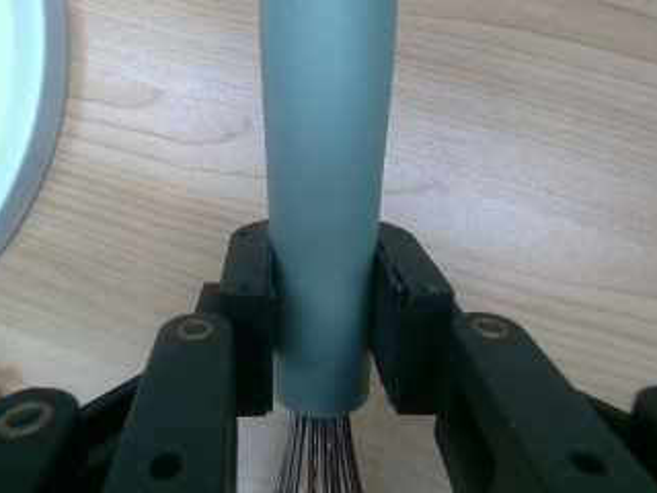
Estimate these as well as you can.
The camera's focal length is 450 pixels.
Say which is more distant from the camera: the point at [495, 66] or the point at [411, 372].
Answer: I'd go with the point at [495, 66].
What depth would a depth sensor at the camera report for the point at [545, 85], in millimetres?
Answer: Close to 149 mm.
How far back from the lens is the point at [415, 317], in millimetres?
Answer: Approximately 77 mm.
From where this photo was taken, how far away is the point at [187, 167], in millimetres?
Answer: Approximately 150 mm.
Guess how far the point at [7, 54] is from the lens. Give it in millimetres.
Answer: Depth: 138 mm.
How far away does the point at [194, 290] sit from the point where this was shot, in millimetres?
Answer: The camera is 152 mm from the point at [194, 290].
